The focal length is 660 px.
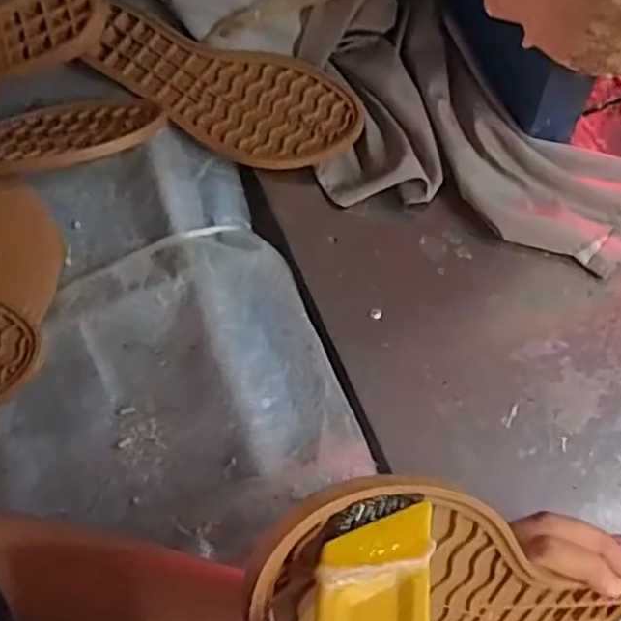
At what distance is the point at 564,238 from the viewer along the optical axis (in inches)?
16.67

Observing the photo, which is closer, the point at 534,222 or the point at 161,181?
the point at 534,222

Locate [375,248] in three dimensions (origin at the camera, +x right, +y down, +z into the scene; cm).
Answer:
(4.6, -4.1, 44.5)

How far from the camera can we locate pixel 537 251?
1.424 ft

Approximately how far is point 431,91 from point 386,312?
0.160m

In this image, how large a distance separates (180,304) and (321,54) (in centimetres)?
20.6

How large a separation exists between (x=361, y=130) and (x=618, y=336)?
22.2 centimetres

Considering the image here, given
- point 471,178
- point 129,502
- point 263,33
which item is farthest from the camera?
point 263,33

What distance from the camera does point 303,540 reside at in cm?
19.3

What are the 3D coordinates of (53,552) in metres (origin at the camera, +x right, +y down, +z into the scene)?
(-0.120, 0.116, 0.324)

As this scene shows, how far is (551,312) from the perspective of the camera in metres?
0.416

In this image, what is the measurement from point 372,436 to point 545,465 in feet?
0.348

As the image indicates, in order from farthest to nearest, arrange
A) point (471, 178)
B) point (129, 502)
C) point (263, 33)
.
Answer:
point (263, 33) → point (471, 178) → point (129, 502)

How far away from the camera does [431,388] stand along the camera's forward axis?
1.320ft

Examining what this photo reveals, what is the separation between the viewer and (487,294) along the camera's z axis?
42.7 cm

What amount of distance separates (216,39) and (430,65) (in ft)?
0.525

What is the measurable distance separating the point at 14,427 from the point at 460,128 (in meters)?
0.342

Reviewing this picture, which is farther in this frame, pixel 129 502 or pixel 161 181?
pixel 161 181

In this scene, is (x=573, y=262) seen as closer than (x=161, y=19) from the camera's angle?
Yes

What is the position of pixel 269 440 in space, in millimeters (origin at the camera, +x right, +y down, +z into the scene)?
(-22, 78, 391)

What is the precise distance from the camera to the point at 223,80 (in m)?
0.495

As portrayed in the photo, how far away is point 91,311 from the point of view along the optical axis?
44.7 centimetres

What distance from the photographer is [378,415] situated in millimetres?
396
